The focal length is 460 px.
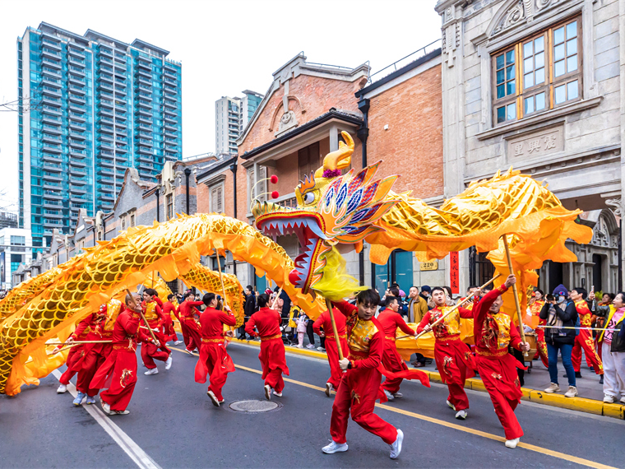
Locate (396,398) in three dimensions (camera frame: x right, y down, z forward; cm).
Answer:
(128, 248, 698)

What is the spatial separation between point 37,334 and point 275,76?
50.7ft

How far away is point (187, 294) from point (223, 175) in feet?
31.6

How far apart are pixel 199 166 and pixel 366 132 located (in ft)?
52.8

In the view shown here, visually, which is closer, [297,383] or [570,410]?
[570,410]

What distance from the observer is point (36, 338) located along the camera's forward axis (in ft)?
19.4

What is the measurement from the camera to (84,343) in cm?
702

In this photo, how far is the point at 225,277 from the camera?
10667 mm

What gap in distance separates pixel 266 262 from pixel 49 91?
81.4 m

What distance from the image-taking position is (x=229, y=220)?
25.0 ft

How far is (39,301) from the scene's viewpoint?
5935 millimetres

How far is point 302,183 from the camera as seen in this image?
17.5 ft

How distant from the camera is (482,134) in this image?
1127cm

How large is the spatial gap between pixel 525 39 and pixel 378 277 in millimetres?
7600

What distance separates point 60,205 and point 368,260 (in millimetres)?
77156

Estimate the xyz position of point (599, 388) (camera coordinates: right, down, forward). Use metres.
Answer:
(4.45, 2.39, 7.11)

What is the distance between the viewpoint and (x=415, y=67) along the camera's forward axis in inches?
517

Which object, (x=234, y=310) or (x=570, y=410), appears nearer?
(x=570, y=410)

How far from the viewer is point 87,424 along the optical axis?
5916 mm

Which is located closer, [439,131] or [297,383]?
[297,383]

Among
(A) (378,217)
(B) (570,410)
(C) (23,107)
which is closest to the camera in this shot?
(A) (378,217)

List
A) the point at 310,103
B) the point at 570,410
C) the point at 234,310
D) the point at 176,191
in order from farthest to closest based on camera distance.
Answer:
1. the point at 176,191
2. the point at 310,103
3. the point at 234,310
4. the point at 570,410

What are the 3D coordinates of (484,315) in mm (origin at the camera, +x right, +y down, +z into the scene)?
(2000, 940, 5342)
